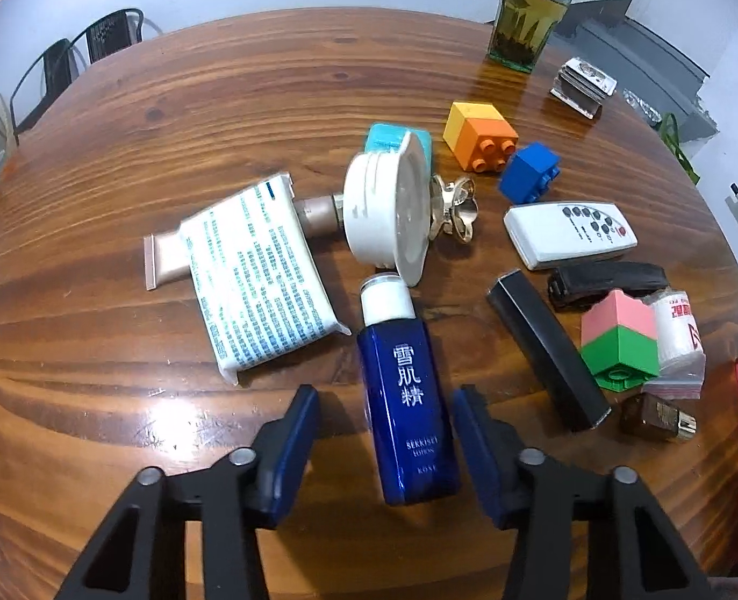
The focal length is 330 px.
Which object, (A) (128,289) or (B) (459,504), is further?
(A) (128,289)

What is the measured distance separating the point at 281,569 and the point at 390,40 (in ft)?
1.538

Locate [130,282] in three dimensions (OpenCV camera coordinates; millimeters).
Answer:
(-129, -10, 144)

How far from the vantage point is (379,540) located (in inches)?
4.07

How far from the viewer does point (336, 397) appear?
0.129 meters

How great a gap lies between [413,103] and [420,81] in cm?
4.9

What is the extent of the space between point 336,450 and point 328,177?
0.478 ft

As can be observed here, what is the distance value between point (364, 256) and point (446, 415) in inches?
2.65

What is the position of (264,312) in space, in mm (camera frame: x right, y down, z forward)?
(-39, 5, 120)

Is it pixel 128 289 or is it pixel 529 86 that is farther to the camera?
pixel 529 86

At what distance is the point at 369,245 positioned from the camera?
0.395 ft

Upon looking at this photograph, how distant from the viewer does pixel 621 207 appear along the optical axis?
0.205 m

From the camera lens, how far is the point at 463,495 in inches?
4.45

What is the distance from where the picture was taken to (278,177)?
0.139 metres

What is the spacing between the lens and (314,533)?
10.3 cm

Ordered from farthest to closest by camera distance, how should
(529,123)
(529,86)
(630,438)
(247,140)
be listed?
(529,86) > (529,123) > (247,140) > (630,438)

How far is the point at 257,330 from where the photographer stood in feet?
0.387
